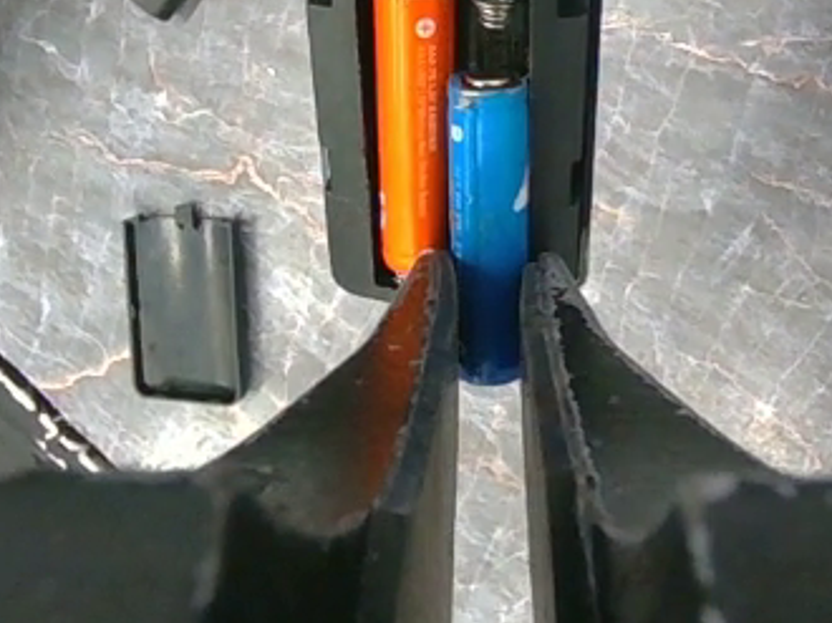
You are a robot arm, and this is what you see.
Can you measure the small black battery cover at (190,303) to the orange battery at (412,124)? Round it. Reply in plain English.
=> My estimate is 22 cm.
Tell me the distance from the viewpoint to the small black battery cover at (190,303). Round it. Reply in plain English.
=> Approximately 33 cm.
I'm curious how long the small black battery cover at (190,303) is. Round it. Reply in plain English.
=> 6 cm or so.
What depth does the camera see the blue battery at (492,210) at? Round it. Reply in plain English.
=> 13 cm or so.
